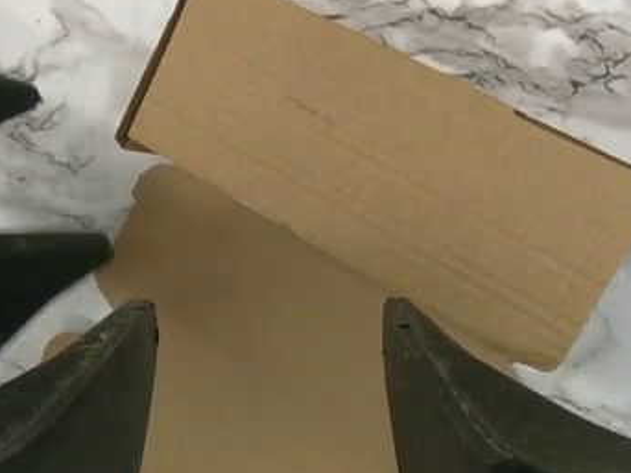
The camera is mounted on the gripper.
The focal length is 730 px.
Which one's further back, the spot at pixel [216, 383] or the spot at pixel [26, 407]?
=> spot at pixel [216, 383]
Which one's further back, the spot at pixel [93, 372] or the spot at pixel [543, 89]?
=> spot at pixel [543, 89]
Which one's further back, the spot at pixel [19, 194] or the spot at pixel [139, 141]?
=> spot at pixel [19, 194]
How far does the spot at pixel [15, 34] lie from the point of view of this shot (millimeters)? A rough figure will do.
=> 362
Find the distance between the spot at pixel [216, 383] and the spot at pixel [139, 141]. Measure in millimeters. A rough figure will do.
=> 136
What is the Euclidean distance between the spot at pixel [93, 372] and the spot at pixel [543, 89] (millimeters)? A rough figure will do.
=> 230
